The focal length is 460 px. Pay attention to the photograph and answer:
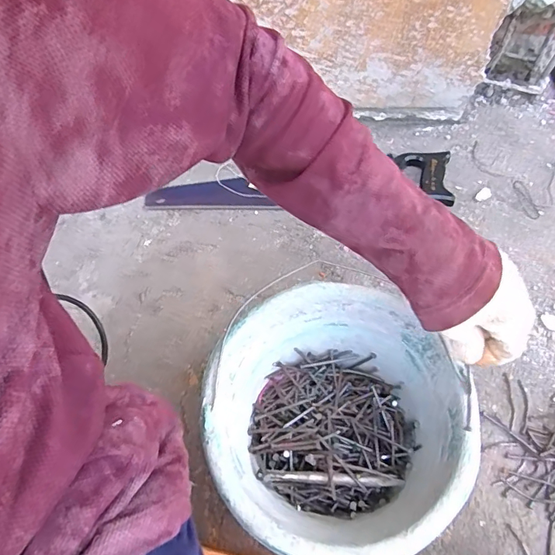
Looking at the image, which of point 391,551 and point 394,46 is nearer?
point 391,551

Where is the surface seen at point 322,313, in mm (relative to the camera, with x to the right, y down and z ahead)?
(53, 41, 536)

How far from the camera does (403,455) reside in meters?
0.529

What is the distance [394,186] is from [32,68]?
23.9 cm

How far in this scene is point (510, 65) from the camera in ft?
2.980

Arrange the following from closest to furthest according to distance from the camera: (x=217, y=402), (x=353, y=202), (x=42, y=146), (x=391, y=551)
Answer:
(x=42, y=146), (x=353, y=202), (x=391, y=551), (x=217, y=402)

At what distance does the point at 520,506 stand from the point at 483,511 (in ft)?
0.147

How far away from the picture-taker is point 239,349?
49.6cm

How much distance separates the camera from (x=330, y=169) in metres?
0.327

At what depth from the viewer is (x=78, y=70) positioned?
0.194 meters

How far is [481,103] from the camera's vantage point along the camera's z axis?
2.928 ft

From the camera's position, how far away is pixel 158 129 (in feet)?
0.835

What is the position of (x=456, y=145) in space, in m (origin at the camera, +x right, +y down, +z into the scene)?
(0.345, -0.255, 0.852)

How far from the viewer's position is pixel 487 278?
34.3 centimetres

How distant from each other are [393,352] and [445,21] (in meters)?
0.519

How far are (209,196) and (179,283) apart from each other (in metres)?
0.179

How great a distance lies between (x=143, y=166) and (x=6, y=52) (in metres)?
0.099

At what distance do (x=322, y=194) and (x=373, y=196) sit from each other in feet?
0.135

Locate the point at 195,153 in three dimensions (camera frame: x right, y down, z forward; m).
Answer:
(-0.049, -0.075, 0.273)

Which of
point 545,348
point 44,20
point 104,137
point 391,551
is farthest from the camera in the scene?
point 545,348

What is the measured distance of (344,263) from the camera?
2.393ft

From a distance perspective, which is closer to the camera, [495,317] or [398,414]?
[495,317]

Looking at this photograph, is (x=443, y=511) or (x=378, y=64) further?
(x=378, y=64)
